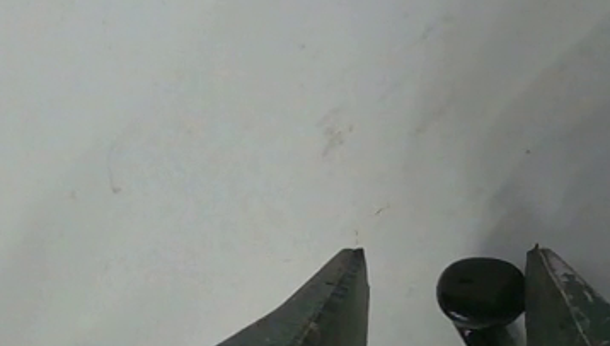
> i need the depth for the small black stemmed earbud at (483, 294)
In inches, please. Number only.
5.7
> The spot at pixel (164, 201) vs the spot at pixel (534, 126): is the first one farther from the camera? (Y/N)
Y
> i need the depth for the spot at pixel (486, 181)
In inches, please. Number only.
6.1
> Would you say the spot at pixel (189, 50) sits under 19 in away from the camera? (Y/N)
Y
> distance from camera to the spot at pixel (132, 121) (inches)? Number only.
9.8
